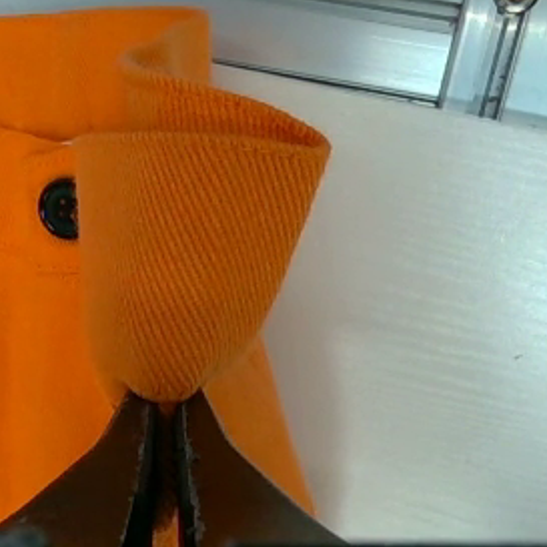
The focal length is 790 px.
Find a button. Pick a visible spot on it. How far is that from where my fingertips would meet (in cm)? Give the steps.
Where the fingertips would meet: at (164, 396), depth ~ 14.9 cm
Button: at (57, 205), depth ~ 26.4 cm
Forward = object depth - fingertip depth = 26.4 - 14.9 = 11.5 cm
Right of the fingertips ~ -3.8 cm
Down from the fingertips ~ -5.0 cm
Total distance = sqrt(forward**2 + right**2 + down**2) = sqrt(11.5**2 + (-3.8)**2 + (-5.0)**2) = 13.1 cm
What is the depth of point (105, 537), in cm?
7.6
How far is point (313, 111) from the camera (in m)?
0.245
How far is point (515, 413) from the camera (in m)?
0.247
